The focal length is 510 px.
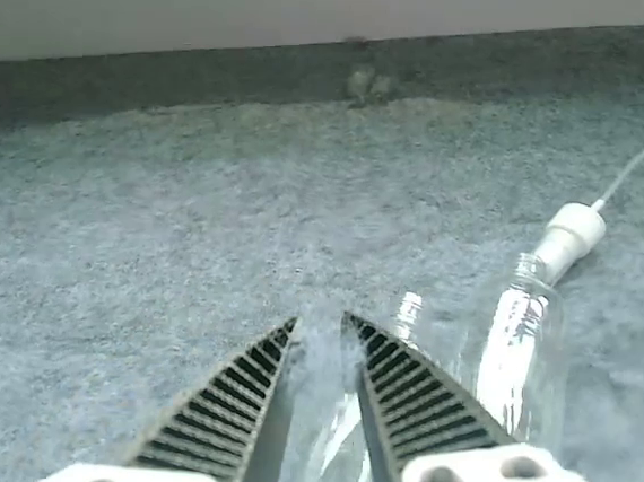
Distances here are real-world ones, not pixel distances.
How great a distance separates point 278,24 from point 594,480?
0.389 metres

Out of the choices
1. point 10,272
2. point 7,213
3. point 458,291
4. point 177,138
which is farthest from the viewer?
point 177,138

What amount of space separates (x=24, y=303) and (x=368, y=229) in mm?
182

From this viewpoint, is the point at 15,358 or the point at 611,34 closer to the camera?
the point at 15,358

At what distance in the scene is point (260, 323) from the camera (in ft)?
0.789

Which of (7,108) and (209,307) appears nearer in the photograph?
(209,307)

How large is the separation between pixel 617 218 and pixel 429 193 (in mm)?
97

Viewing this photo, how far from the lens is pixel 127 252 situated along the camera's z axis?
0.284m

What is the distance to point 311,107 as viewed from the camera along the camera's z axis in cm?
36.5

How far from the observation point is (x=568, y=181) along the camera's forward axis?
0.931ft

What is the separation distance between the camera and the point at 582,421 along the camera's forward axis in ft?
0.632

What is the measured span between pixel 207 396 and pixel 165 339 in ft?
0.489

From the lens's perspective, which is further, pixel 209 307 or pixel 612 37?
pixel 612 37

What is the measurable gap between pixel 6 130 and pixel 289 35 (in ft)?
0.762

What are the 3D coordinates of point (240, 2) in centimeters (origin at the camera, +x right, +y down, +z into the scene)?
(-6.7, -19.4, 42.0)

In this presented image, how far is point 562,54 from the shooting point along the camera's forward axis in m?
0.376

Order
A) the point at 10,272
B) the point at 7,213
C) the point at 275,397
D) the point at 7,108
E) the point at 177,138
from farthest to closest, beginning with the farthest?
the point at 7,108, the point at 177,138, the point at 7,213, the point at 10,272, the point at 275,397

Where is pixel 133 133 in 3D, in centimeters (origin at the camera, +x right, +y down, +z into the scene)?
(-13.3, -7.6, 36.5)

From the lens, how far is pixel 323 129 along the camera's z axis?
1.131 feet

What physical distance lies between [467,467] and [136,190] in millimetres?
289

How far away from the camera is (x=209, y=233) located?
0.287 metres

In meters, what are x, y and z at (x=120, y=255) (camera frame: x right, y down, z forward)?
(-0.110, 0.008, 0.283)

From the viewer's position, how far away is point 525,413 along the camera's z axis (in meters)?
0.196
